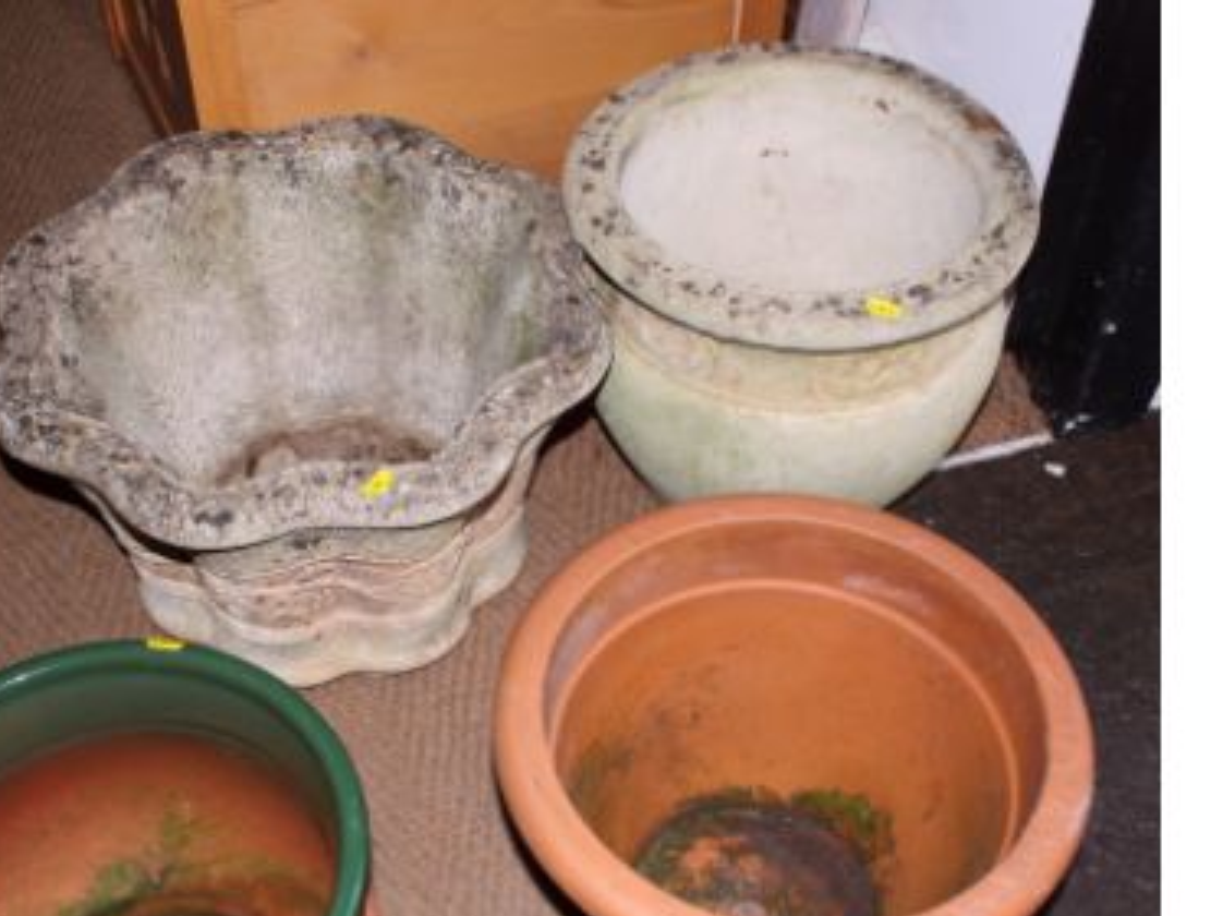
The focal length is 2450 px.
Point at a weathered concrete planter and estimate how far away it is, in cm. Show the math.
Location: (305, 381)
Opposite edges: (4, 341), (567, 407)
Span in the image = sqrt((567 - 4)^2 + (407 - 341)^2) = 567 px
Actual span: about 38.6 cm
Distance from the camera = focal length * actual span / span in the image = 2450 * 38.6 / 567 = 166.8 cm
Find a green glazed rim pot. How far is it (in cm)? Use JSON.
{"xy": [83, 704], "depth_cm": 145.2}
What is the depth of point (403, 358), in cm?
177.9
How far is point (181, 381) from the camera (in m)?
1.749
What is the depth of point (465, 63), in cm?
184.3
